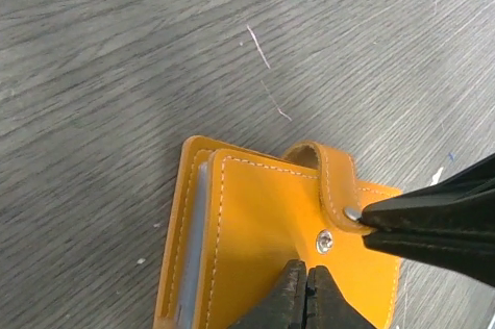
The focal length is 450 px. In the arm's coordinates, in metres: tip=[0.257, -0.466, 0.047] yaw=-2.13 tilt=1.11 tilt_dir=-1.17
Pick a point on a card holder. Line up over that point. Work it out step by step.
Card holder: at (264, 209)
Where the gripper would land: (304, 271)
Error right in the picture ≈ -0.016 m
Error up in the picture ≈ 0.020 m
Picture right, in the arm's axes = (cos(yaw), sin(yaw)) = (cos(-2.13), sin(-2.13)) = (-0.531, -0.848)
Picture up, in the arm's axes = (-sin(yaw), cos(yaw)) = (0.848, -0.531)
Move = error right × picture right + error up × picture up = -0.016 × (-0.531, -0.848) + 0.020 × (0.848, -0.531) = (0.025, 0.003) m
Target = tip + move = (0.257, -0.466) + (0.025, 0.003) = (0.282, -0.463) m
Distance to move = √(0.025² + 0.003²) = 0.025 m
Lined up before moving (within 0.02 m)? 0.025 ≥ 0.02, so no
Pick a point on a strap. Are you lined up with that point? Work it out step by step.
Strap: at (310, 154)
Where the gripper would land: (304, 271)
Error right in the picture ≈ 0.017 m
Error up in the picture ≈ 0.040 m
Picture right, in the arm's axes = (cos(yaw), sin(yaw)) = (cos(-2.13), sin(-2.13)) = (-0.531, -0.848)
Picture up, in the arm's axes = (-sin(yaw), cos(yaw)) = (0.848, -0.531)
Move = error right × picture right + error up × picture up = 0.017 × (-0.531, -0.848) + 0.040 × (0.848, -0.531) = (0.025, -0.036) m
Target = tip + move = (0.257, -0.466) + (0.025, -0.036) = (0.282, -0.502) m
Distance to move = √(0.025² + (-0.036)²) = 0.044 m
Lined up (within 0.02 m)? 0.044 ≥ 0.02, so no
